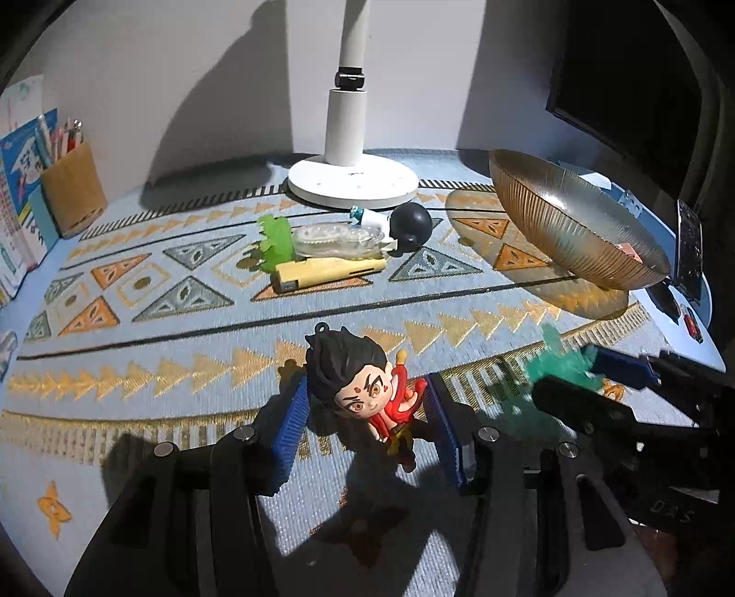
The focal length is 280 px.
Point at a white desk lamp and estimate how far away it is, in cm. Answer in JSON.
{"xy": [345, 177], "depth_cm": 29.6}
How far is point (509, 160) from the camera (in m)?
0.31
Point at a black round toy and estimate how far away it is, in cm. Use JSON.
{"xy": [412, 224], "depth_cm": 21.6}
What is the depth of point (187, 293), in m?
0.18
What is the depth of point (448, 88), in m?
0.33
